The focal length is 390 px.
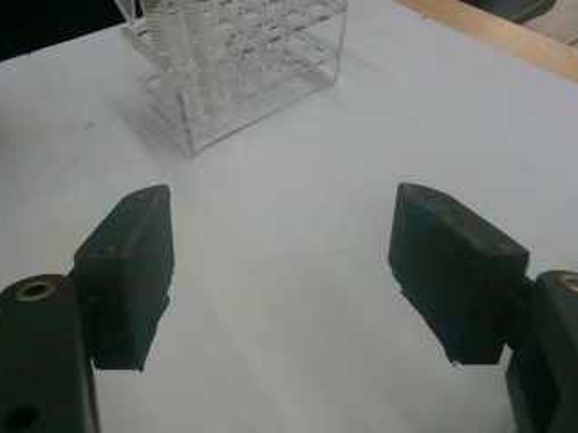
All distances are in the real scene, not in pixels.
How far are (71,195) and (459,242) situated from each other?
270 mm

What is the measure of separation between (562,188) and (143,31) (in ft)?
1.041

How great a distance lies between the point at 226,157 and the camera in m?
0.296

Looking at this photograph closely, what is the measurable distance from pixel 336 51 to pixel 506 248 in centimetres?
29.1

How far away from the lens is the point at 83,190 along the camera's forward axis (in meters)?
0.272

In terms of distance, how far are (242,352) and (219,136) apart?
0.171m

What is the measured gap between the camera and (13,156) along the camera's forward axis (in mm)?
292

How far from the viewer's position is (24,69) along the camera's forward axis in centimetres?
36.3

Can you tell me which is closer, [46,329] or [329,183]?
[46,329]

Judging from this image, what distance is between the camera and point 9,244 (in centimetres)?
24.3

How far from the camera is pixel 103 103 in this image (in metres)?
0.334

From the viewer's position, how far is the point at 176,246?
247mm

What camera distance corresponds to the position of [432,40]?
16.00 inches

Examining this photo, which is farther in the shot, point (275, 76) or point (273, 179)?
point (275, 76)

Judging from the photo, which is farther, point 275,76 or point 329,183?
point 275,76

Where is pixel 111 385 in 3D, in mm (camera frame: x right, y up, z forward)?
(-92, -87, 194)

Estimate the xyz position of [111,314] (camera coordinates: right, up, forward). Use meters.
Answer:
(-0.033, -0.018, 0.070)
